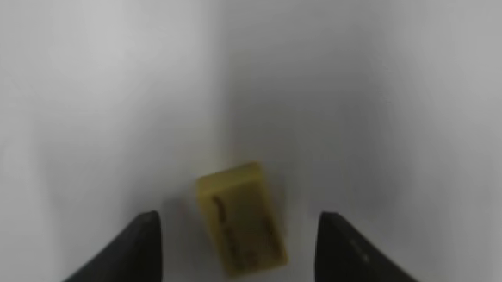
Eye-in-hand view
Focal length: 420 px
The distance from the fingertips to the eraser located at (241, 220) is 1.2 cm.
